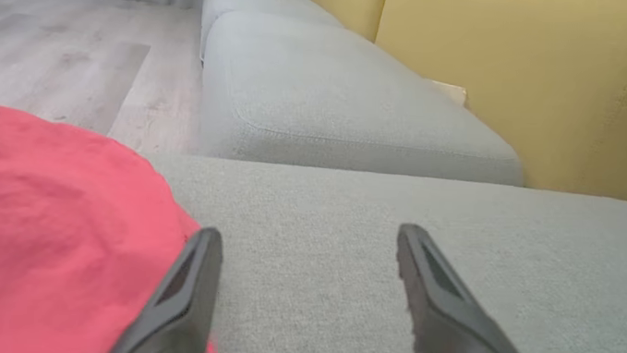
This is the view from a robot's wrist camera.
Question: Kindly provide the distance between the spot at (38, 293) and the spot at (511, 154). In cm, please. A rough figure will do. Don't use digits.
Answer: eighty-one centimetres

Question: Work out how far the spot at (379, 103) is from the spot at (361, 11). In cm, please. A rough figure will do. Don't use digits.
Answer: one hundred fifteen centimetres

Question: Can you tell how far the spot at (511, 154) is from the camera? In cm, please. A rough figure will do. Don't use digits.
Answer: eighty-four centimetres

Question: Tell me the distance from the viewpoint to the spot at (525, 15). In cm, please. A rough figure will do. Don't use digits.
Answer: ninety-five centimetres

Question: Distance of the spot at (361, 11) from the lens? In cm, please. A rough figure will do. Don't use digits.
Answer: one hundred eighty-six centimetres

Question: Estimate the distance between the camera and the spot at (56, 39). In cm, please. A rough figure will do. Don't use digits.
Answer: two hundred ten centimetres

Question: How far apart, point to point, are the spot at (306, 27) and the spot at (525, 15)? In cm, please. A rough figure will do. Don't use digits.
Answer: sixty-six centimetres

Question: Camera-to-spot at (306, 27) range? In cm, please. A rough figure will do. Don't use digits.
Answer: one hundred forty-one centimetres

